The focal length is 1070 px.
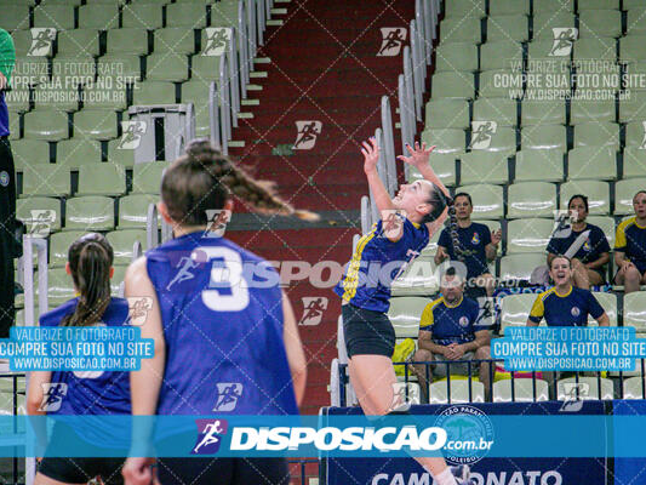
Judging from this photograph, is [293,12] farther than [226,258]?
Yes

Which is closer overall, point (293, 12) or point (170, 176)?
point (170, 176)

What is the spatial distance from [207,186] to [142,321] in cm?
43

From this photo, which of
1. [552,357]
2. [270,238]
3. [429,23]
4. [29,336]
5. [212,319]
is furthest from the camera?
[429,23]

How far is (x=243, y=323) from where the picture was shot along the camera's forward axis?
299cm

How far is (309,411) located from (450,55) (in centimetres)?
527

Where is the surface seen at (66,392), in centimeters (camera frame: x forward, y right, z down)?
(462, -111, 65)

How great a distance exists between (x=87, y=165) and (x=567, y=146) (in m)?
4.78

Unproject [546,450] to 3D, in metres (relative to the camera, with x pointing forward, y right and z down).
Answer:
(6.98, 1.46, 1.36)

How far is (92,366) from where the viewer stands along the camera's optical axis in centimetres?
465

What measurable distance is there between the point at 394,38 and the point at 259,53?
5.42 ft

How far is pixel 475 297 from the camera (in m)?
8.76

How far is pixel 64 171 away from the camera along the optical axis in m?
10.4

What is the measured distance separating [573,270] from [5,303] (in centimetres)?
467

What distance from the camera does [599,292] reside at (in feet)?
28.9

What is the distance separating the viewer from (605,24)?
12.1 metres

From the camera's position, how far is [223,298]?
9.84 feet

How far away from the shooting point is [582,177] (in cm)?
1016

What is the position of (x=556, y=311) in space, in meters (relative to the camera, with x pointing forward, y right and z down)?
(8.21, 1.80, 0.53)

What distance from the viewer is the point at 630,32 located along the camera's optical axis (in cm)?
1202

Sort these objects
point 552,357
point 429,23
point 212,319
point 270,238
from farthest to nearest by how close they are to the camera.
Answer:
point 429,23 > point 270,238 > point 552,357 > point 212,319

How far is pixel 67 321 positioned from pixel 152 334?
5.69 feet

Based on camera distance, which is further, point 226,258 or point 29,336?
point 29,336
